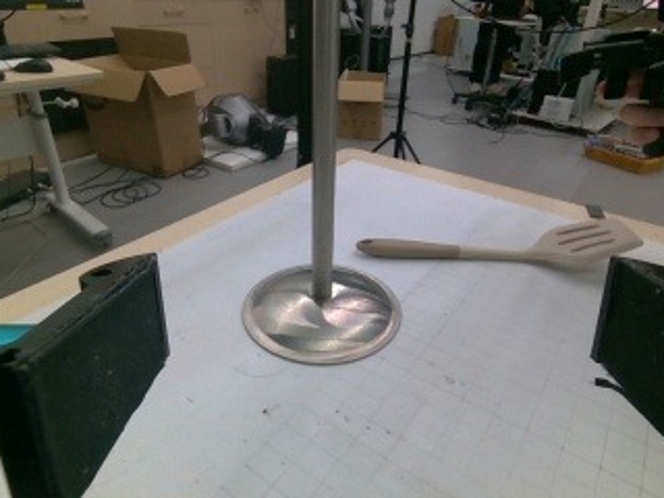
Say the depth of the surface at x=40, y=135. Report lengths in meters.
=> ~1.75 m
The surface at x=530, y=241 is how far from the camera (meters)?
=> ~0.57 m
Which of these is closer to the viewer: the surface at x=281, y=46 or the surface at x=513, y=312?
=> the surface at x=513, y=312
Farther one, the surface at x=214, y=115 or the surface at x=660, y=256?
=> the surface at x=214, y=115
